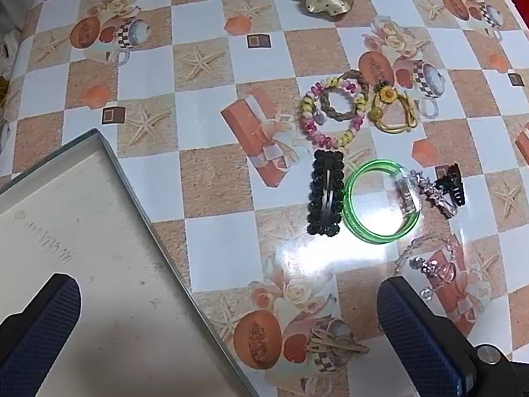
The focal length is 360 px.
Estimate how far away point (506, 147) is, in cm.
31.9
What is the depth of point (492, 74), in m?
0.35
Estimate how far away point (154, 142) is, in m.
0.34
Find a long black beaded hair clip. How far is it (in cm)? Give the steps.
Pixel: (326, 199)
Opposite edges: (323, 234), (331, 150)
Apparent size = √((331 - 323)² + (234 - 150)²) = 84 px
Actual size ≈ 7.9 cm
Distance from the camera = focal length · actual size / apparent size = 360 · 7.9 / 84 = 33.9 cm
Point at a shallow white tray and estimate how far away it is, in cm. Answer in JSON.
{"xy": [141, 390], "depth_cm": 26.6}
